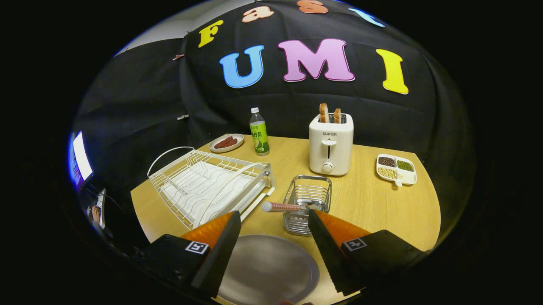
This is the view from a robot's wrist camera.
Q1. The surface at 267,186 or the surface at 255,170: which one is farther away from the camera?
A1. the surface at 255,170

Q2. The surface at 175,193 nearer to the lens than the light wooden table at 373,203? Reply YES or NO.
A2. NO

Q3. So how far away from us is the surface at 186,109 in this picture?
A3. 85.6 cm

